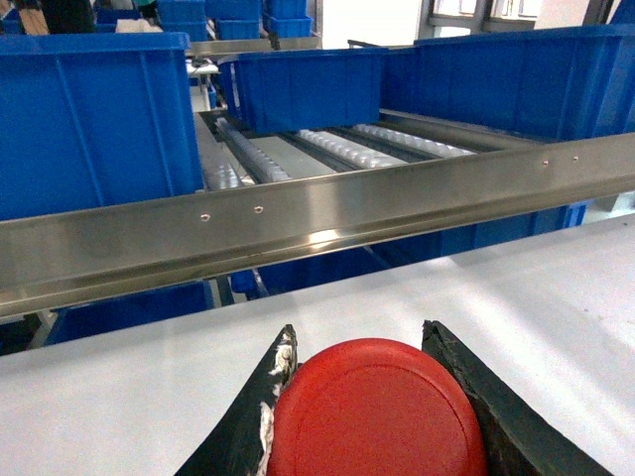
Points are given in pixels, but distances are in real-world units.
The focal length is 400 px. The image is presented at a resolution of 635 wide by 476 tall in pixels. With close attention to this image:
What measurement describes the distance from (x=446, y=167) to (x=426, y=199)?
48 millimetres

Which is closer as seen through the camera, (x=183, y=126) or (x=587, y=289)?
(x=183, y=126)

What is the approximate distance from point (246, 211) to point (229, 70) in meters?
0.660

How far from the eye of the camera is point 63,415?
395mm

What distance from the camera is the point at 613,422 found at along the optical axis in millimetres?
401

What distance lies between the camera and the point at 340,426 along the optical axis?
6.9 cm

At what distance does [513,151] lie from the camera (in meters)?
0.541

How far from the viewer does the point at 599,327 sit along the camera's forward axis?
0.515m

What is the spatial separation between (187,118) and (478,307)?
0.425 meters

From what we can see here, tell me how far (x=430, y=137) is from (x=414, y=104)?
172 mm

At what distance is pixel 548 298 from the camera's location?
1.841 feet

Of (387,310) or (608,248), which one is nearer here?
(387,310)

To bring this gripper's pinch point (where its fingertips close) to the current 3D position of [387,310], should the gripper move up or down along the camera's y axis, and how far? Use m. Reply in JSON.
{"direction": "down", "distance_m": 0.062}

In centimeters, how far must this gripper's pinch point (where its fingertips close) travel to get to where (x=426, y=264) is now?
54.1

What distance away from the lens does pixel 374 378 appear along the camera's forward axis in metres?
0.072

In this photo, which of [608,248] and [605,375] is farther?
[608,248]

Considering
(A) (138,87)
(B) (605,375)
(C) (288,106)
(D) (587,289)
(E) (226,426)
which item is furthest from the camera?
(C) (288,106)

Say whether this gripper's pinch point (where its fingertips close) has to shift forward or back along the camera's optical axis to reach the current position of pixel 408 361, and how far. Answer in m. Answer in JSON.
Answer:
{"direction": "back", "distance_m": 0.028}

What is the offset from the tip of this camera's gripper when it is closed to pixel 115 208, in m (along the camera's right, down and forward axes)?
(-0.209, -0.059, 0.279)

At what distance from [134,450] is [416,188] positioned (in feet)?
1.359

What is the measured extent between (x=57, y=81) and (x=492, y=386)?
402 millimetres

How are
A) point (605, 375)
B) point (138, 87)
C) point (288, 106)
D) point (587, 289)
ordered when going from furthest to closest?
point (288, 106) → point (587, 289) → point (605, 375) → point (138, 87)

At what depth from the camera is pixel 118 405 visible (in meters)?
0.406

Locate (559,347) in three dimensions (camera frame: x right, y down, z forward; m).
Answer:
(0.278, 0.122, 0.484)

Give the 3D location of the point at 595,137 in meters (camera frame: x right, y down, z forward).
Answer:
(0.422, -0.173, 0.633)

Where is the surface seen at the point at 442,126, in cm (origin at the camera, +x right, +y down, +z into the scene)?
(22.3, -23.6, 78.7)

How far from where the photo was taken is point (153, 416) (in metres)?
0.396
